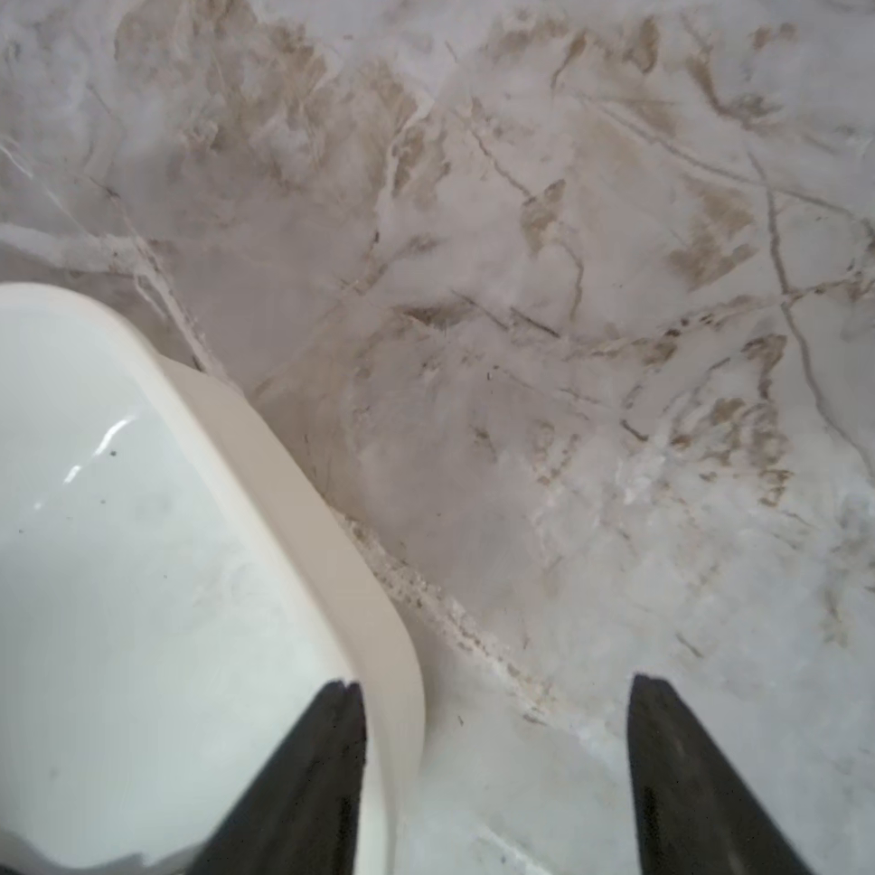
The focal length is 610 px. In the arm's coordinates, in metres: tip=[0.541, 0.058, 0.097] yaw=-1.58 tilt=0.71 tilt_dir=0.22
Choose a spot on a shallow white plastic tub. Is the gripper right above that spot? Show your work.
Shallow white plastic tub: pixel (1, 623)
Spot straight below the gripper: (554, 627)
Error right in the picture ~ -0.176 m
Error up in the picture ~ -0.005 m
Picture right, in the arm's axes = (cos(yaw), sin(yaw)) = (cos(-1.58), sin(-1.58)) = (-0.009, -1.000)
Picture up, in the arm's axes = (-sin(yaw), cos(yaw)) = (1.000, -0.009)
Move = error right * picture right + error up * picture up = -0.176 * (-0.009, -1.000) + (-0.005) * (1.000, -0.009) = (-0.003, 0.176) m
New position = tip + move = (0.541, 0.058) + (-0.003, 0.176) = (0.538, 0.234) m
Length of the move = sqrt((-0.003)**2 + 0.176**2) = 0.176 m
Lined up (within 0.02 m)? 0.176 >= 0.02, so no
